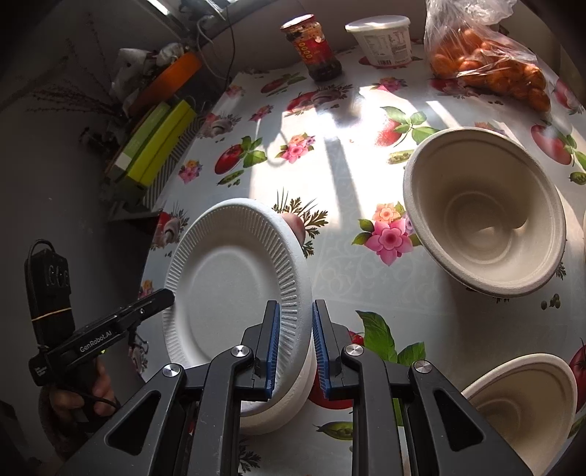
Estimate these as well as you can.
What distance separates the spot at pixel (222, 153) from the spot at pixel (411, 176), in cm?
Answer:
roughly 35.7 cm
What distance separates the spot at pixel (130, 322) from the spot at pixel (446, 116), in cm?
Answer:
roughly 39.1 cm
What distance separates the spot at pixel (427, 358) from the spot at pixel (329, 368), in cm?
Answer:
roughly 10.4 cm
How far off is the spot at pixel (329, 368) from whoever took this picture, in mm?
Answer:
roughly 74 mm
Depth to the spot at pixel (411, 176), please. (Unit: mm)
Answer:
roughly 128 mm
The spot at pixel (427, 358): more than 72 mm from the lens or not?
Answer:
yes
